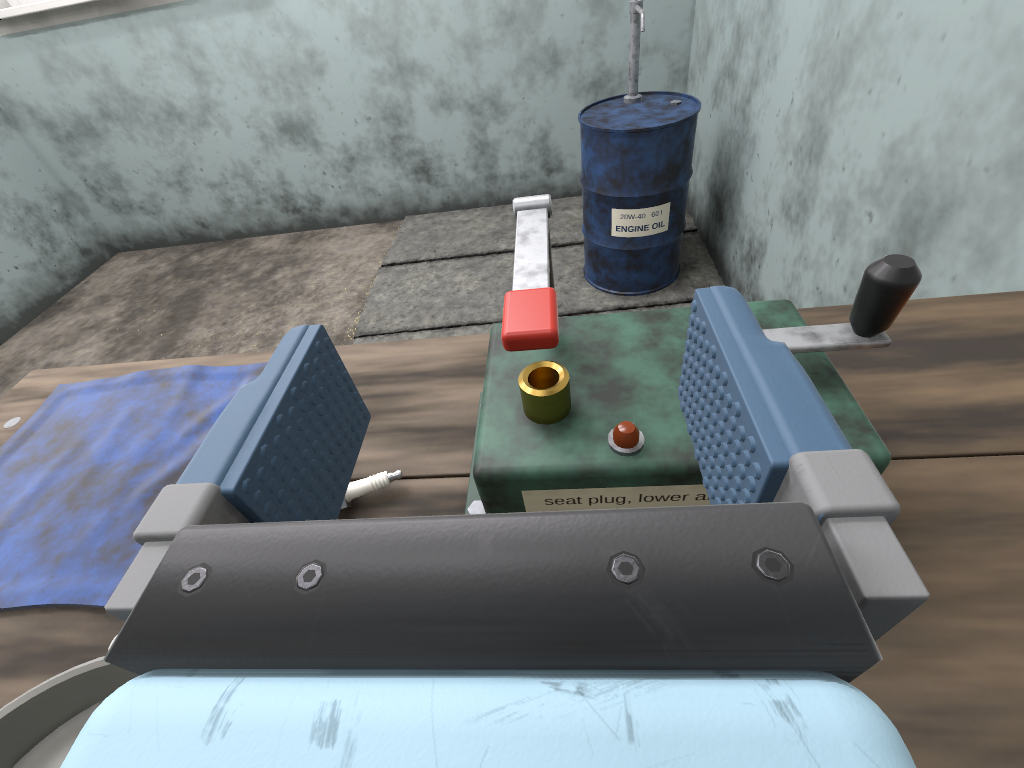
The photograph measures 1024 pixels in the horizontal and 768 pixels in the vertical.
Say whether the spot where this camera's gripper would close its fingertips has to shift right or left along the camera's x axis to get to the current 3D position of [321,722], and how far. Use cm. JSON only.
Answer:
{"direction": "left", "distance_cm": 2.1}

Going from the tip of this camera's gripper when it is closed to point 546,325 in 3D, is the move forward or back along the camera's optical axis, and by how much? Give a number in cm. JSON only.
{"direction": "forward", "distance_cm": 4.5}

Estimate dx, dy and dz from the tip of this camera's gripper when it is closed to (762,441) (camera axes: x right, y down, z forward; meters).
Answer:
(0.043, 0.016, -0.052)

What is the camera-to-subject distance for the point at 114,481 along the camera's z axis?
365mm

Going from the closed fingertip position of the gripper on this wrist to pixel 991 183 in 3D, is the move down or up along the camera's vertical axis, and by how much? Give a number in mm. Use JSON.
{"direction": "up", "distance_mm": 273}

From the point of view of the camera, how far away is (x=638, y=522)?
0.064 m

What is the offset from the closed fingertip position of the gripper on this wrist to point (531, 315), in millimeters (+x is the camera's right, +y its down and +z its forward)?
(8, -20, 50)

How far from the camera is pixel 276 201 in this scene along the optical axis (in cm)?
257.2

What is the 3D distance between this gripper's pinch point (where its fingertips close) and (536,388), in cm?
11.2

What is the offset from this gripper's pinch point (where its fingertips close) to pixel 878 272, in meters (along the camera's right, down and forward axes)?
(0.169, -0.045, 0.083)

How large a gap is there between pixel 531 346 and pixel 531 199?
104mm

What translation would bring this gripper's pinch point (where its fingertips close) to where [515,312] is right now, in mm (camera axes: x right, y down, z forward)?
(2, -22, 53)

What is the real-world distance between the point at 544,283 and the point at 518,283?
0.037 feet

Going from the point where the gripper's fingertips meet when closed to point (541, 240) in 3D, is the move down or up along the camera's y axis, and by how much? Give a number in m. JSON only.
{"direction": "up", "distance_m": 0.062}

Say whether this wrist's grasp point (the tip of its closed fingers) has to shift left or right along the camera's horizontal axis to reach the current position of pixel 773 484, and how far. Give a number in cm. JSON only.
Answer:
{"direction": "right", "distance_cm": 4.5}

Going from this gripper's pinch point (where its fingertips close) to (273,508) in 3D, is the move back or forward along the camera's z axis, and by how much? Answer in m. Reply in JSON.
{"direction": "back", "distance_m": 0.034}

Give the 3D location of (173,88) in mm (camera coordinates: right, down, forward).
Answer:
(-1602, -1398, 2201)

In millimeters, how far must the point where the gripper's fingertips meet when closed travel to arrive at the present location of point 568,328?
184

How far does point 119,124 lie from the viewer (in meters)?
2.326
